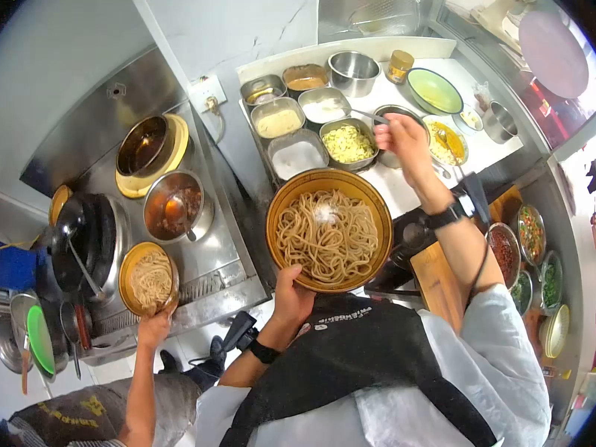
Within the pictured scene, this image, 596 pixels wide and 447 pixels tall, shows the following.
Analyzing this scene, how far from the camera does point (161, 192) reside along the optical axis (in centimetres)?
56.1

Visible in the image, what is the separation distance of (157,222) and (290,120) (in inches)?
18.31

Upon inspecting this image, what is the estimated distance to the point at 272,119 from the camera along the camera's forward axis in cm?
49.8

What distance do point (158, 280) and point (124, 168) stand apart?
0.412 meters

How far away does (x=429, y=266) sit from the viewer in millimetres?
530

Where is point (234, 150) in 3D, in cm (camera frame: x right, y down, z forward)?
(-25.1, -29.5, 86.5)

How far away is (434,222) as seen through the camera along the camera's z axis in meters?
0.296

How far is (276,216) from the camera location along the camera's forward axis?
370 mm

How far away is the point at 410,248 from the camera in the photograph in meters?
1.012

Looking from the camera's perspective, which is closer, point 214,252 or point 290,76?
point 290,76

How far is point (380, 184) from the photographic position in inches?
18.26

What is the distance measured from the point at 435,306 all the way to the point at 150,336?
71.0 cm

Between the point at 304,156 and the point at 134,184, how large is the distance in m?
0.565

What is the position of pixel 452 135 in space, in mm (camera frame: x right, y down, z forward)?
(414, -236, 476)

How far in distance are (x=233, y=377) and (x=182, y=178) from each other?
526mm

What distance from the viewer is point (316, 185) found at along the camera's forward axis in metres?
0.388

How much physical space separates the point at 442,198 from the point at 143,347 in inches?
23.84

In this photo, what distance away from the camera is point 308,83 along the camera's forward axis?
505 mm

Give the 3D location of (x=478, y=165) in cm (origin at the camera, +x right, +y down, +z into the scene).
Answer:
(48.7, -15.7, 45.8)
